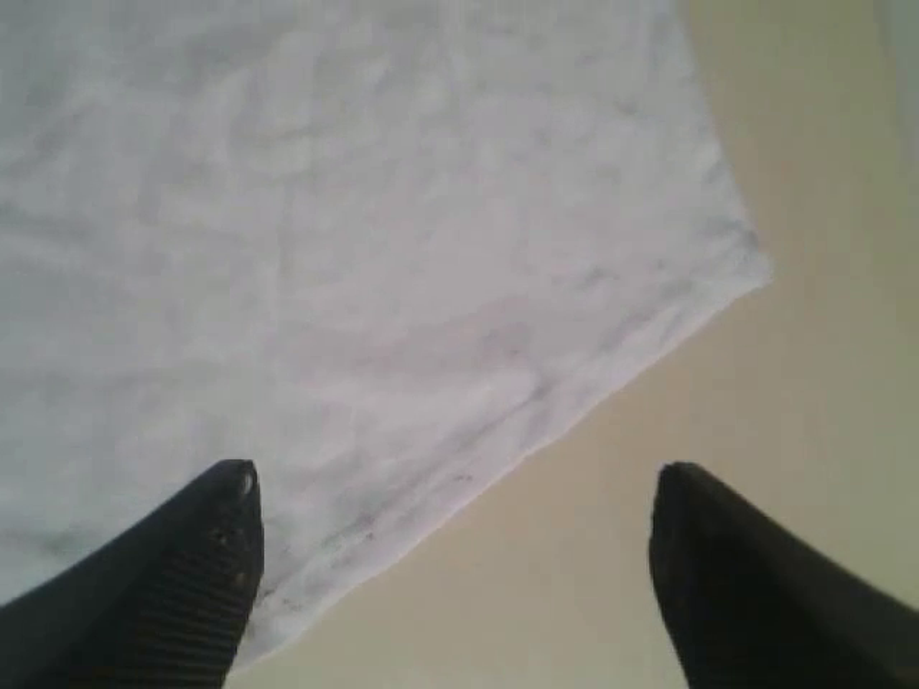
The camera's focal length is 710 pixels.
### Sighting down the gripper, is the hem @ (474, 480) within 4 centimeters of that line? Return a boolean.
False

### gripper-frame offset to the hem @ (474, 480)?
Right 0.9 centimeters, down 8.5 centimeters, forward 13.6 centimeters

